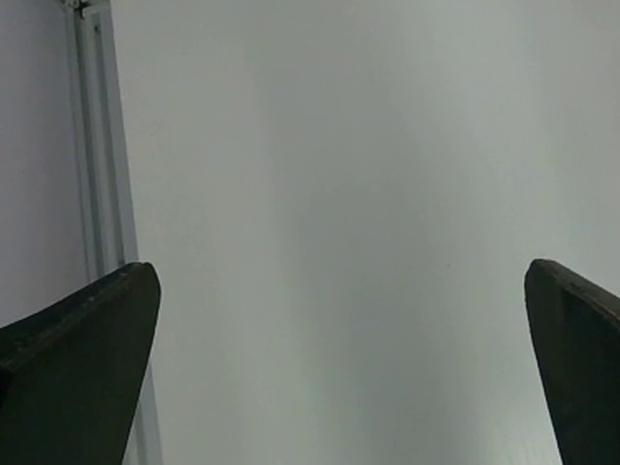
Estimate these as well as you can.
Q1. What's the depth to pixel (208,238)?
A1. About 583 millimeters.

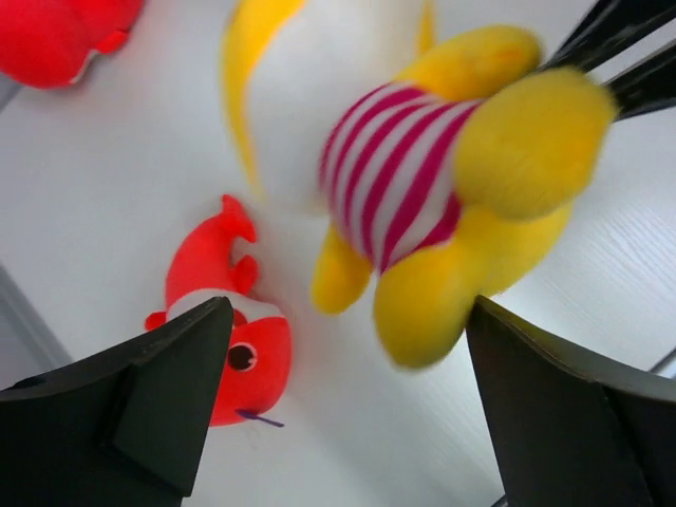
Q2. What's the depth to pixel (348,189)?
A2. About 147 millimeters.

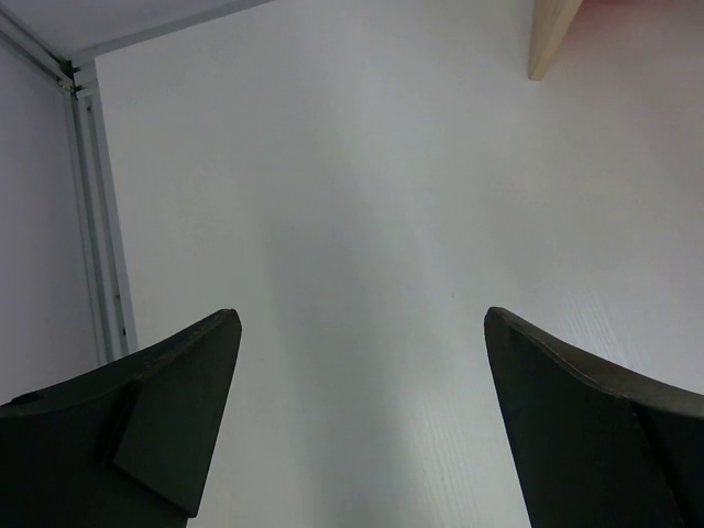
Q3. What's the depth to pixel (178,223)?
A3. About 503 millimeters.

